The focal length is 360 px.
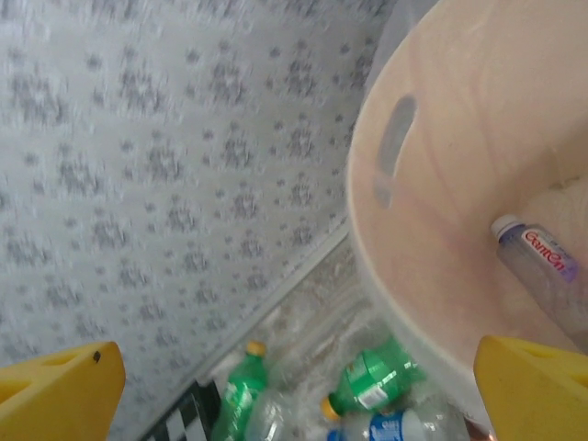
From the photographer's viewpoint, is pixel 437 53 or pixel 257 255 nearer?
pixel 437 53

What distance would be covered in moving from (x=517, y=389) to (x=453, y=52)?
247mm

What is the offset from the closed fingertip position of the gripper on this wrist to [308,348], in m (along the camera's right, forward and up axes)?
(0.019, 0.458, -0.161)

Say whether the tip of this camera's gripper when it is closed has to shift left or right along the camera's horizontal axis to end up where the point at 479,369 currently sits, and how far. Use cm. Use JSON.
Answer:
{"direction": "right", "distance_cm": 4.7}

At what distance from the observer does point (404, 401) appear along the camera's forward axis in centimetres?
43.5

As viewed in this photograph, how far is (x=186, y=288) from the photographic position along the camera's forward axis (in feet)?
1.830

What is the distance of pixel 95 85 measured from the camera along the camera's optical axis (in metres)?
0.330

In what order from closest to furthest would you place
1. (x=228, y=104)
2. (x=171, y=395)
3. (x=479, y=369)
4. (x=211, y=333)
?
(x=479, y=369) → (x=228, y=104) → (x=211, y=333) → (x=171, y=395)

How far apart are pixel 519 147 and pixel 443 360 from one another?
0.920 feet

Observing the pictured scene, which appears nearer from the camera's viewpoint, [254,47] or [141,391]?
[254,47]

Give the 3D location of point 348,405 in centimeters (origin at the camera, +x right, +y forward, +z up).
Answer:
(6.5, 43.5, -22.5)

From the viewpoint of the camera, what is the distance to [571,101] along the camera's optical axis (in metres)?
0.305

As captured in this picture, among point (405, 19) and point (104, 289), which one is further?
point (104, 289)

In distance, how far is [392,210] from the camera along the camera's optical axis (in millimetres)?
256

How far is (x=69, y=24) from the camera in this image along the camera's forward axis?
294mm

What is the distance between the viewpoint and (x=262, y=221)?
53.4 centimetres

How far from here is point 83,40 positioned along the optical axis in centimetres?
30.4

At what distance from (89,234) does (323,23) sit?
362 millimetres

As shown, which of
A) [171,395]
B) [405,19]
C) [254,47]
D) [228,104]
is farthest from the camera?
[171,395]

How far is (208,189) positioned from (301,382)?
1.045 feet

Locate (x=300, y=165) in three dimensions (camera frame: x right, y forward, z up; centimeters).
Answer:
(0.8, 49.7, 7.6)

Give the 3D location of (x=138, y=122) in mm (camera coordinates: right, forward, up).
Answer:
(-162, 368, 101)

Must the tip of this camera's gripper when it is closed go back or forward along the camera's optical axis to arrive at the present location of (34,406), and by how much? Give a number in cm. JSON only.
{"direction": "back", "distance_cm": 2.9}

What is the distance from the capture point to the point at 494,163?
0.352 meters

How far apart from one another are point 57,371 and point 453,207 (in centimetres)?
33.7

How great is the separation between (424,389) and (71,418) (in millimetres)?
440

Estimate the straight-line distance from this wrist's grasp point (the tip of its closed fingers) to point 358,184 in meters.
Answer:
0.151
